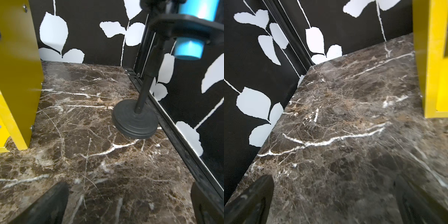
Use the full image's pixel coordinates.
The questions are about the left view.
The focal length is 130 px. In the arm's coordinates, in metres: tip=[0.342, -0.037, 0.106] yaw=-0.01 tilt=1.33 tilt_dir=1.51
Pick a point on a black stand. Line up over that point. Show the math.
Black stand: pixel (134, 120)
Going straight down, the gripper lands at: (112, 220)
Offset right in the picture ≈ 0.028 m
Offset up in the picture ≈ 0.153 m
Picture right, in the arm's axes = (cos(yaw), sin(yaw)) = (cos(-0.01), sin(-0.01)) = (1.000, -0.010)
Picture up, in the arm's axes = (-sin(yaw), cos(yaw)) = (0.010, 1.000)
Move = offset right × picture right + offset up × picture up = 0.028 × (1.000, -0.010) + 0.153 × (0.010, 1.000) = (0.030, 0.153) m
New position = tip + move = (0.342, -0.037) + (0.030, 0.153) = (0.372, 0.116) m
Length of the move = √(0.030² + 0.153²) = 0.156 m
Lined up before moving (within 0.02 m)? 0.156 ≥ 0.02, so no
